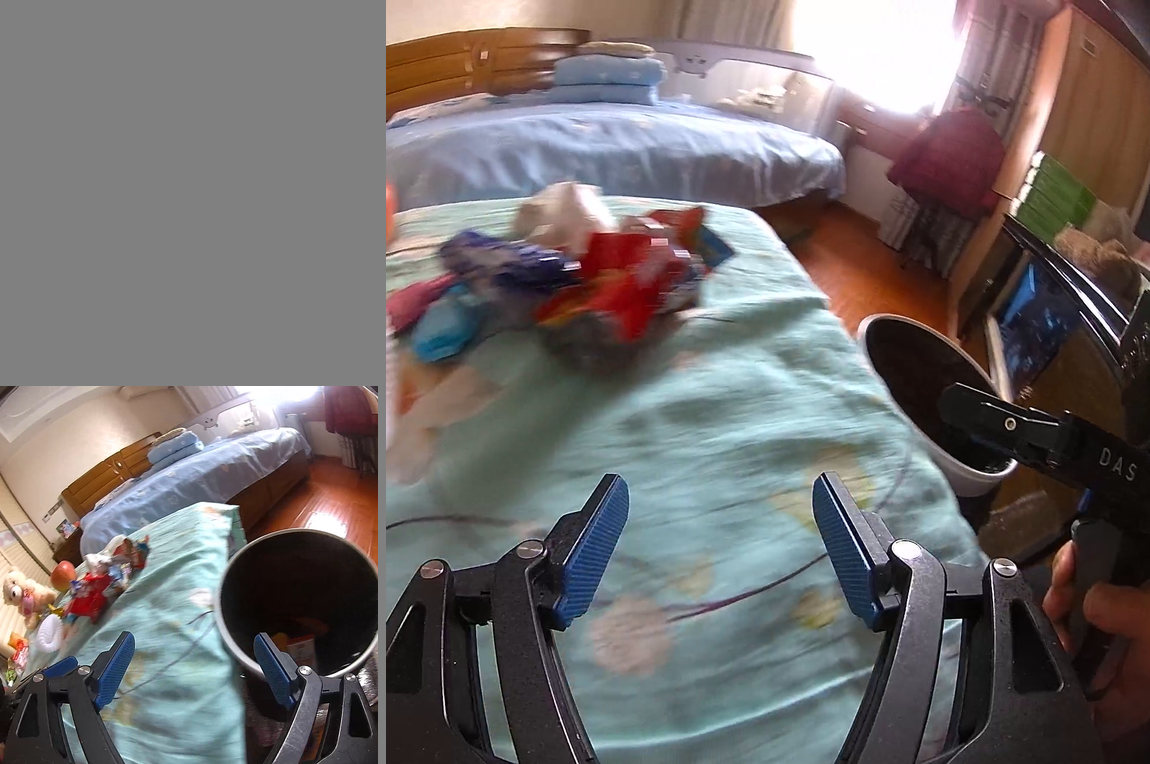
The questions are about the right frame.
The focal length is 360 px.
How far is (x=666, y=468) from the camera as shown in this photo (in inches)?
5.92

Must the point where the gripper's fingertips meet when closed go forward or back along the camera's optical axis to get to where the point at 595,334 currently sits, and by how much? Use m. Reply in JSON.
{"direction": "forward", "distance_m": 0.023}

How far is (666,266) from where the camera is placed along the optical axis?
177mm

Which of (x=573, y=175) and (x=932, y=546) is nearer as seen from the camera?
(x=932, y=546)

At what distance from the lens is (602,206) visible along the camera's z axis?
208 mm

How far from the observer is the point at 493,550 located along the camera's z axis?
3.78 inches

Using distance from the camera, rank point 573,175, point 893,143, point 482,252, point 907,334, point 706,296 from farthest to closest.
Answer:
point 893,143, point 573,175, point 907,334, point 706,296, point 482,252

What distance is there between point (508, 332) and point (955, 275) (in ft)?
7.383

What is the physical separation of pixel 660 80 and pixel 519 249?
1746 millimetres

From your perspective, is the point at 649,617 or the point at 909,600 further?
the point at 649,617

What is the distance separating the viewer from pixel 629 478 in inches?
5.53

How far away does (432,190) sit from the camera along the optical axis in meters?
0.260

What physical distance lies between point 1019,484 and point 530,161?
38.17 inches

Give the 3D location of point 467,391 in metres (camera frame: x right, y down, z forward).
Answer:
(-0.147, 0.005, 0.135)

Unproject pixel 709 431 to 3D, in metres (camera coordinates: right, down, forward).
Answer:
(-0.027, 0.024, 0.171)

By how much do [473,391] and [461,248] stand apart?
0.310 ft

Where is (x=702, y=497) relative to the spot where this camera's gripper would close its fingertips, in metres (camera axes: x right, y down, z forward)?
(-0.009, 0.012, 0.018)

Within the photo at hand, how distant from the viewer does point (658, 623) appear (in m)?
0.103

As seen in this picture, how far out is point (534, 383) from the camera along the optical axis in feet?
0.505

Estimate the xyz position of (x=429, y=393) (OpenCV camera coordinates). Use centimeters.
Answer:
(-17.0, 0.5, 12.5)

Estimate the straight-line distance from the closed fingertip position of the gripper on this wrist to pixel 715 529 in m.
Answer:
0.025

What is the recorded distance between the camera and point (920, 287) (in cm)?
189.6

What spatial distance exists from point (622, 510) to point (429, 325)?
0.164m

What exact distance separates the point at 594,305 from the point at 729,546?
0.112 meters

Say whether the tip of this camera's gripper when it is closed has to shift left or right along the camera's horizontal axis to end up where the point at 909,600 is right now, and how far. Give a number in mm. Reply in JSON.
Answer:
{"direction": "right", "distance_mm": 49}

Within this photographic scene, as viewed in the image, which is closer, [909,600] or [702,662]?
[909,600]

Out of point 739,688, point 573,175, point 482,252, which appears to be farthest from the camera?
point 573,175
